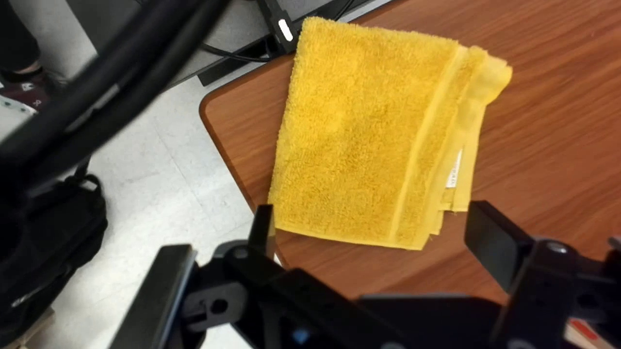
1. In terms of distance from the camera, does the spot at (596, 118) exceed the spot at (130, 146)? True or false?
false
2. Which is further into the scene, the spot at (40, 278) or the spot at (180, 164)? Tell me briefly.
Probably the spot at (180, 164).
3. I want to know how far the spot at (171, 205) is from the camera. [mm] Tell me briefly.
Around 1169 mm.
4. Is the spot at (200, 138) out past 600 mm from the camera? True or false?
true
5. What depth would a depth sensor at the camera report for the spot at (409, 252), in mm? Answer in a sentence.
That's 343 mm.
